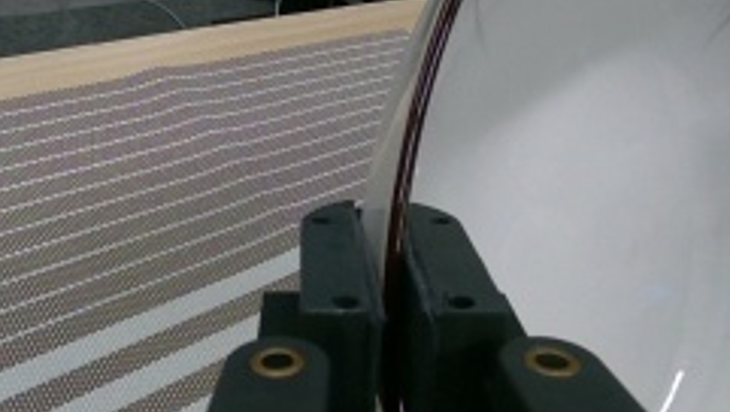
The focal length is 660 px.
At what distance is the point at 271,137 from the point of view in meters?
0.375

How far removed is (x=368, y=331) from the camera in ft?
0.260

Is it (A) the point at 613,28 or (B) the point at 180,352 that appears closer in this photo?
(A) the point at 613,28

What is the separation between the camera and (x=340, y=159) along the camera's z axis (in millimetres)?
381

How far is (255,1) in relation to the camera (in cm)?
183.5

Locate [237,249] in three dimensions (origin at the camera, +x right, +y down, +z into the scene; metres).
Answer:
(-0.061, 0.021, 0.308)

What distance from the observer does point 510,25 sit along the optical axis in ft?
0.481

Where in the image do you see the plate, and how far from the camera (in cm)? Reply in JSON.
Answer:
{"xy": [655, 171], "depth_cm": 18.6}

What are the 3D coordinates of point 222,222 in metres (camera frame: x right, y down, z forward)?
(-0.070, 0.008, 0.317)

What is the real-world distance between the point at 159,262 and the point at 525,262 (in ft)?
0.579

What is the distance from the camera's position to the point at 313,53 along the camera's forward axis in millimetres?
459

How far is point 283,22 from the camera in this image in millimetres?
477

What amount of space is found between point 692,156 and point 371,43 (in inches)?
13.20

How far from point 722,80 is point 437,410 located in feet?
0.492

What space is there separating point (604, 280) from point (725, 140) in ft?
0.174

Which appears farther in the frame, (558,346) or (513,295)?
(513,295)

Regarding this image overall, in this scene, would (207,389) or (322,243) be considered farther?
(207,389)

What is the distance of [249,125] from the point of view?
379 millimetres
